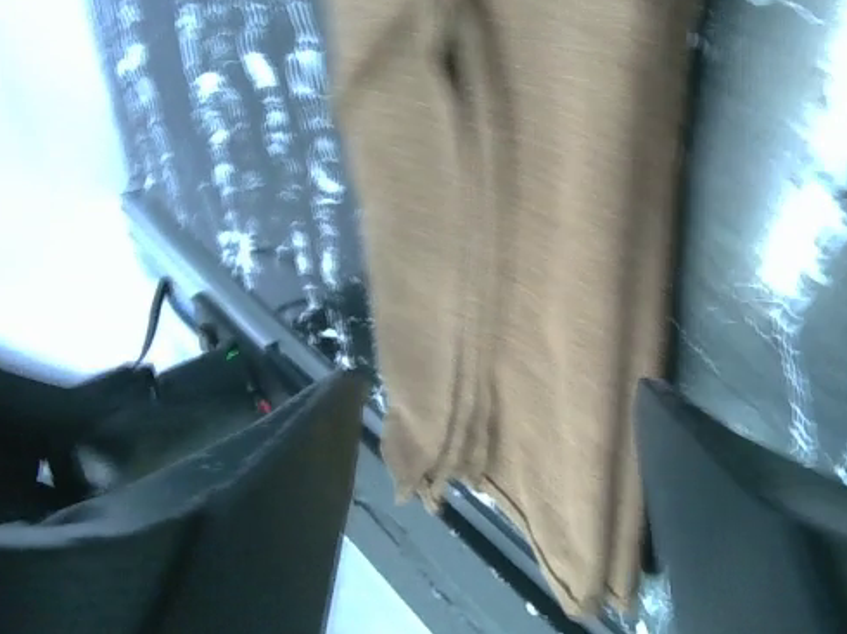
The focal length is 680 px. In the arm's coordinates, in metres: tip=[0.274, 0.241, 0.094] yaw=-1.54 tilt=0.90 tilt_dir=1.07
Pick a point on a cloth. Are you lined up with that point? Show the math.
Cloth: at (510, 66)
Spot straight below the gripper: (706, 279)
Gap right in the picture ≈ -0.062 m
Gap up in the picture ≈ 0.057 m
Picture right, in the arm's axes = (cos(yaw), sin(yaw)) = (cos(-1.54), sin(-1.54)) = (0.031, -1.000)
Picture up, in the arm's axes = (-sin(yaw), cos(yaw)) = (1.000, 0.031)
Move = gap right × picture right + gap up × picture up = -0.062 × (0.031, -1.000) + 0.057 × (1.000, 0.031) = (0.055, 0.064) m
New position = tip + move = (0.274, 0.241) + (0.055, 0.064) = (0.329, 0.305) m
Length of the move = √(0.055² + 0.064²) = 0.084 m
Lined up (within 0.02 m)? 0.084 ≥ 0.02, so no
